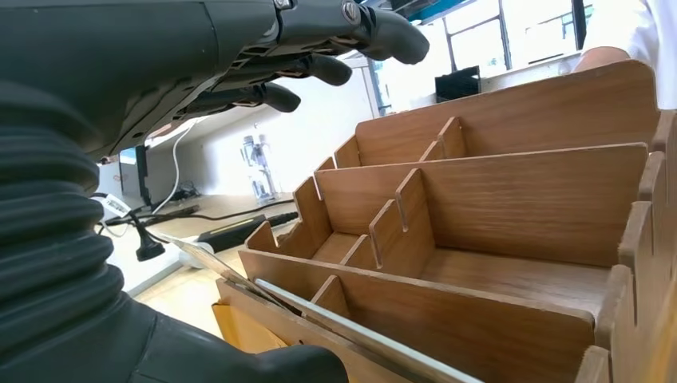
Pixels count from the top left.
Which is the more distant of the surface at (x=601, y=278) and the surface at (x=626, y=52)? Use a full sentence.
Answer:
When the surface at (x=601, y=278) and the surface at (x=626, y=52) are compared by camera distance, the farther is the surface at (x=626, y=52).
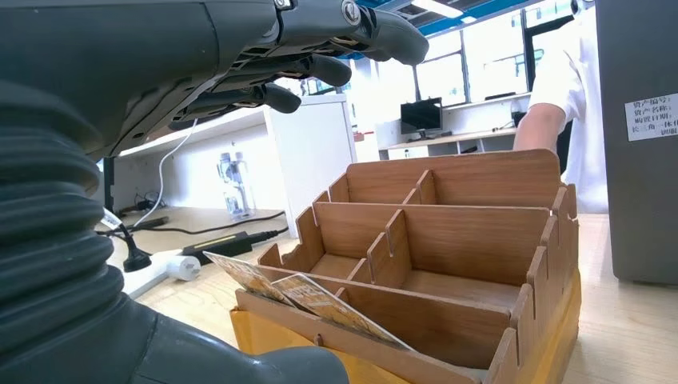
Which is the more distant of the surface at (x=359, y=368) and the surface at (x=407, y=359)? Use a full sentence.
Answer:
When the surface at (x=359, y=368) and the surface at (x=407, y=359) are compared by camera distance, the farther is the surface at (x=359, y=368).
